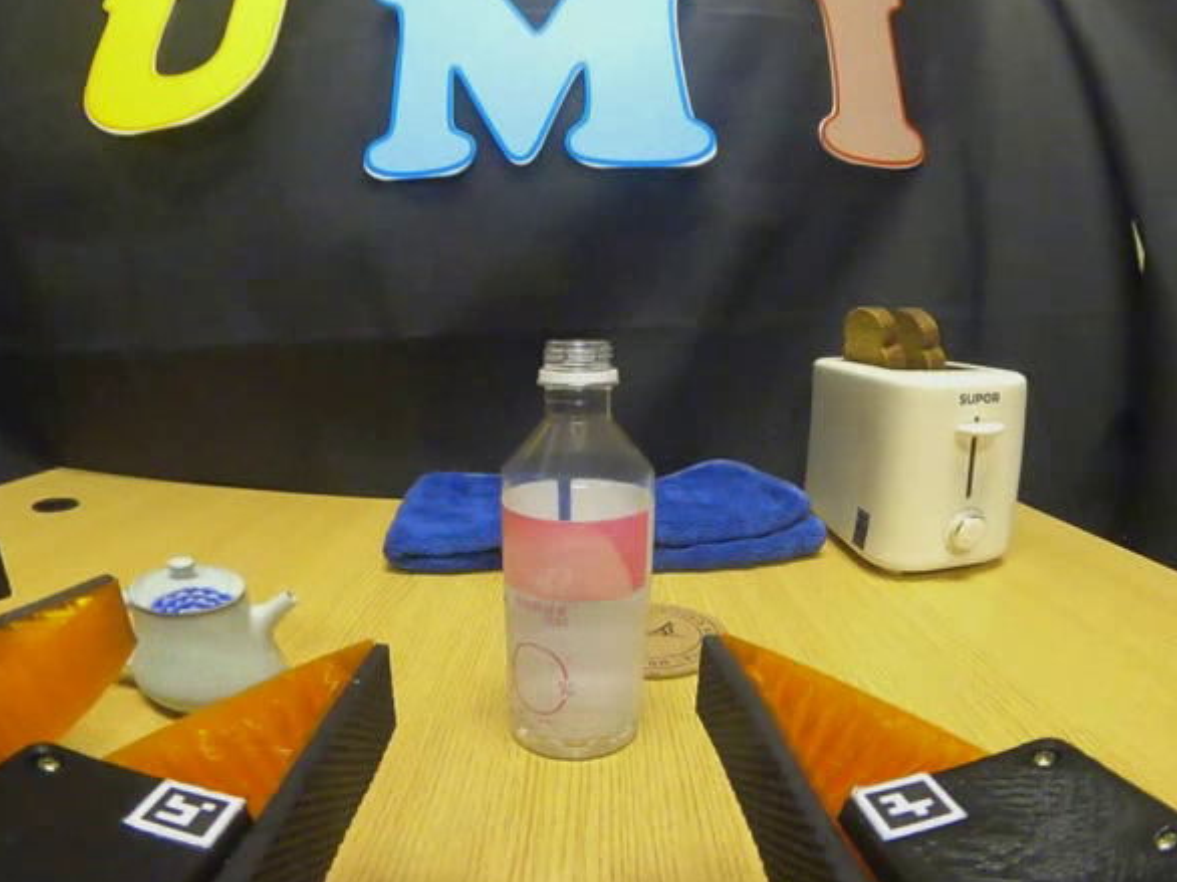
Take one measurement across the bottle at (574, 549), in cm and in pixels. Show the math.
True span ≈ 5.3 cm
Edges: (503, 549), (651, 549)
Apparent span = 651 - 503 = 148 px
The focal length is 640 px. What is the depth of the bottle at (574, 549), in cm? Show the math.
Distance from the camera = focal length * true span / apparent span = 640 * 5.3 / 148 = 22.9 cm
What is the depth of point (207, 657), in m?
0.235
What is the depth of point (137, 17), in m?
0.573
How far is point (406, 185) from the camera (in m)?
0.598
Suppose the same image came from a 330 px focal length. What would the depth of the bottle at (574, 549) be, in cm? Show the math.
Distance from the camera = focal length * true span / apparent span = 330 * 5.3 / 148 = 11.8 cm
